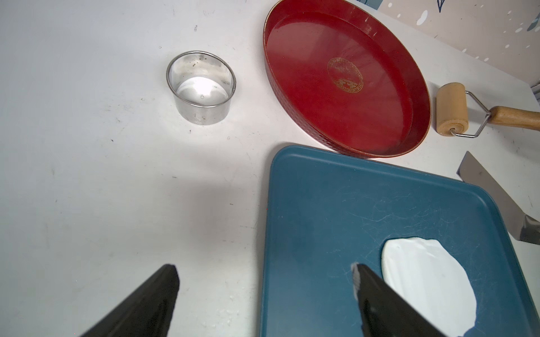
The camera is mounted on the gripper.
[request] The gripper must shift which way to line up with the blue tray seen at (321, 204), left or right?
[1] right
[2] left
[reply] [1] right
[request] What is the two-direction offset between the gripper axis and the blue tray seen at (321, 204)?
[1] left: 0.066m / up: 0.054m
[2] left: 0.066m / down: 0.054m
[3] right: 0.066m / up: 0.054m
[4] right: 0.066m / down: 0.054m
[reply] [4] right: 0.066m / down: 0.054m
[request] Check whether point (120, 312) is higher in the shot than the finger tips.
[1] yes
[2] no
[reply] [2] no
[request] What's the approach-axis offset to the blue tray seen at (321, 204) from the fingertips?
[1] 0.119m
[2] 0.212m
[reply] [1] 0.119m
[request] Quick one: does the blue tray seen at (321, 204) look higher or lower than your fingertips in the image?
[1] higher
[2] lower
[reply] [1] higher
